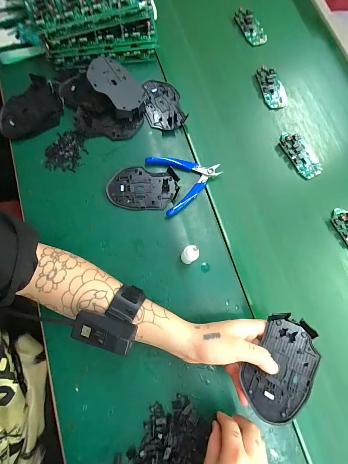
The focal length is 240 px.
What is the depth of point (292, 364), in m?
0.271
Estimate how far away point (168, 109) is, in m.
0.426
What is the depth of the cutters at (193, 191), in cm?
39.7
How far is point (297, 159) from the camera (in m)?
0.429
